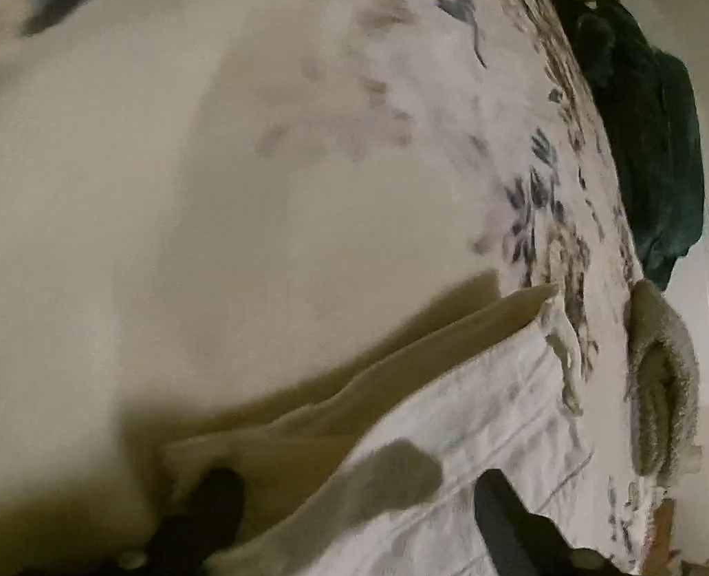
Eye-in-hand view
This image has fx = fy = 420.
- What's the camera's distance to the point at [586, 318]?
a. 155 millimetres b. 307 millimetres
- b. 307 millimetres
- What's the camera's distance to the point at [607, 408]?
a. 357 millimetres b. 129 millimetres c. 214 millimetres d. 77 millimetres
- a. 357 millimetres
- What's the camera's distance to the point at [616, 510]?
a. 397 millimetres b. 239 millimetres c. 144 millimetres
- a. 397 millimetres
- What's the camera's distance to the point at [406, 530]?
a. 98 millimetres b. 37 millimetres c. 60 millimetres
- a. 98 millimetres
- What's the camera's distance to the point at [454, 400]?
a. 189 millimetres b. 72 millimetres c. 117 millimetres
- c. 117 millimetres
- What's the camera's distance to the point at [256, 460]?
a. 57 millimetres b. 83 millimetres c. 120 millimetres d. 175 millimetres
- b. 83 millimetres
